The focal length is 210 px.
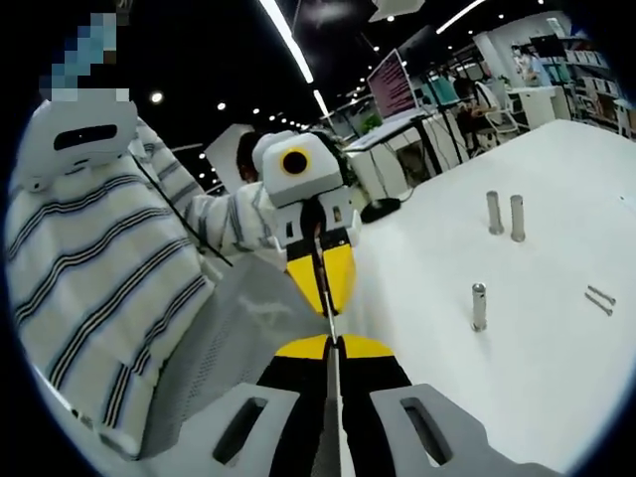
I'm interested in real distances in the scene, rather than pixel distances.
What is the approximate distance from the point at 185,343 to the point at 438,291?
31.5 centimetres

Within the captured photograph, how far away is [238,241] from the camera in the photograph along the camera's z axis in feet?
1.07

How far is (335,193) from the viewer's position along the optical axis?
0.20 metres

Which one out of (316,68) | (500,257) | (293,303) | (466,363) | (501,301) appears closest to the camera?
(466,363)

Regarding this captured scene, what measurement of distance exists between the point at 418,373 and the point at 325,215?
0.18 meters

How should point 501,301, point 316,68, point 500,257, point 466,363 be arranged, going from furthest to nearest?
point 316,68 → point 500,257 → point 501,301 → point 466,363

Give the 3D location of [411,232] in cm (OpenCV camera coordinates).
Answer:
(16.3, -2.2, 38.6)

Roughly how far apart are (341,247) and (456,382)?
16.9cm

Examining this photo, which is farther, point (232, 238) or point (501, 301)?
point (232, 238)

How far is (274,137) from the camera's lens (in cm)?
20.4

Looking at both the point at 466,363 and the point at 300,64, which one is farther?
the point at 300,64

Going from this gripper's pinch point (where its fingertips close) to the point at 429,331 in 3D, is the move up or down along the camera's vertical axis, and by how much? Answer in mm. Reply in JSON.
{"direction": "down", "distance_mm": 38}

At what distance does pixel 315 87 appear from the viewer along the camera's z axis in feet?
13.15

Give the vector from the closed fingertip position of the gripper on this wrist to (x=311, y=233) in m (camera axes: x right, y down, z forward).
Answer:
(-0.019, -0.071, 0.066)

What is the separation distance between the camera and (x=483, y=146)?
1.76m

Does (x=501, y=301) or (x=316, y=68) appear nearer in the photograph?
(x=501, y=301)

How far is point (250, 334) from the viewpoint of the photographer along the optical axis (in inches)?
9.33

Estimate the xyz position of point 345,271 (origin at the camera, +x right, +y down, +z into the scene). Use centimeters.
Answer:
(1.1, 1.8, 13.6)

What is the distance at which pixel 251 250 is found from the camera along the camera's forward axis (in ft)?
1.12

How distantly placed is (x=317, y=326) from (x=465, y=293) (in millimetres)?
213

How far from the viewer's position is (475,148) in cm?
178.1

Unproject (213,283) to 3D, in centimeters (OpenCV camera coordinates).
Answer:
(-15.2, 5.3, 24.9)

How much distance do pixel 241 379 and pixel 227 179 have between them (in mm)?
4519

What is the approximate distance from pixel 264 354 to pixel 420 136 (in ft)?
2.99

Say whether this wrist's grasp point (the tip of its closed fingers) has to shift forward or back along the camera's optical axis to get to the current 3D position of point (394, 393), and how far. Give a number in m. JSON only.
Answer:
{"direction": "back", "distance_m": 0.073}

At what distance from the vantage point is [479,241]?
262 millimetres

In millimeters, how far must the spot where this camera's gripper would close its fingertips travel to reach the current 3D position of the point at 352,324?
165
